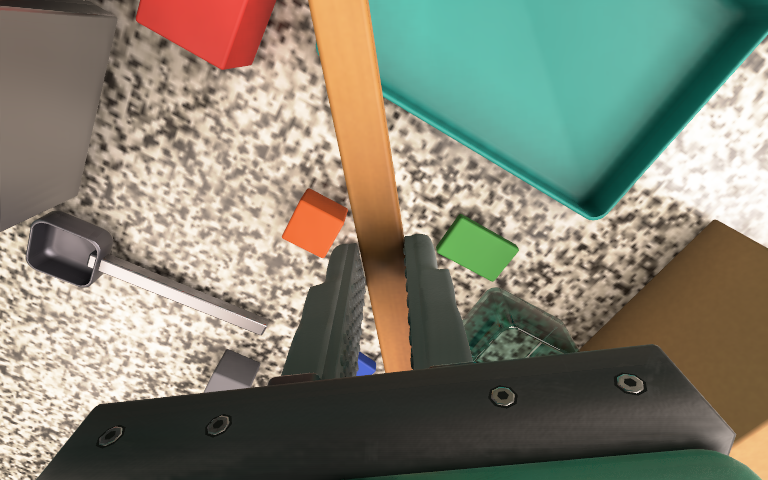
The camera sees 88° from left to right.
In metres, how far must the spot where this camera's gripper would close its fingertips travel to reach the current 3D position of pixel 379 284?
0.011

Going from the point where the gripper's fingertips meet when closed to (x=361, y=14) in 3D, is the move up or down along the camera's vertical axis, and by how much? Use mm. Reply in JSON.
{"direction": "up", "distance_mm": 78}

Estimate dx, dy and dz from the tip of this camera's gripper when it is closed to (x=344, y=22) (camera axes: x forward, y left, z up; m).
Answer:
(-0.040, 0.012, 0.076)

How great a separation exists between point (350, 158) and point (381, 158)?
11mm

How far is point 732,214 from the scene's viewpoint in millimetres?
302

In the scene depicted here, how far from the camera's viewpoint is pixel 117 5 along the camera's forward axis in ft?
0.832

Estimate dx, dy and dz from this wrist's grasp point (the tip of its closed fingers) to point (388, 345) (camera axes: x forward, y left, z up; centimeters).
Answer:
(1.6, -0.2, -3.9)

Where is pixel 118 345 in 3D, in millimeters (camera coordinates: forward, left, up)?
(379, 251, -100)

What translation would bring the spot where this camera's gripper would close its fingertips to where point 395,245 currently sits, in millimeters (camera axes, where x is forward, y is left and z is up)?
(-6, -4, 6)

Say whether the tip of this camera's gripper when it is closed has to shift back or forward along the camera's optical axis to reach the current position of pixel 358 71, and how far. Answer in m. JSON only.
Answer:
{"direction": "back", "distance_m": 0.034}

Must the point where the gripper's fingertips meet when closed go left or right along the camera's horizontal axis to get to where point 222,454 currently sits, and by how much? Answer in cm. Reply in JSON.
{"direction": "left", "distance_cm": 2.7}

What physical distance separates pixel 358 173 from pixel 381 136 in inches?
0.62

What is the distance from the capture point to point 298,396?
0.075 meters

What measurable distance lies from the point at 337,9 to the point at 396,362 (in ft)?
0.469

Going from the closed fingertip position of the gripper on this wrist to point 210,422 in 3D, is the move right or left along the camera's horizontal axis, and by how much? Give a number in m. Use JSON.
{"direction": "left", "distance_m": 0.032}

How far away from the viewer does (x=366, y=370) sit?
0.367 m

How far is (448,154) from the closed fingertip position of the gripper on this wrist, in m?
0.150

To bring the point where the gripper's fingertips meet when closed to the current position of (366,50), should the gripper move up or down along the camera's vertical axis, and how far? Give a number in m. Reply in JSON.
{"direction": "up", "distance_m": 0.069}

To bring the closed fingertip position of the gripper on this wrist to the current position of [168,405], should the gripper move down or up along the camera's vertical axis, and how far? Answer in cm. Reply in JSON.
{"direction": "down", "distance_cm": 2.4}

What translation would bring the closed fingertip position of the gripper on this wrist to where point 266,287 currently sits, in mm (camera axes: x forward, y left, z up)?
(180, 101, -33)
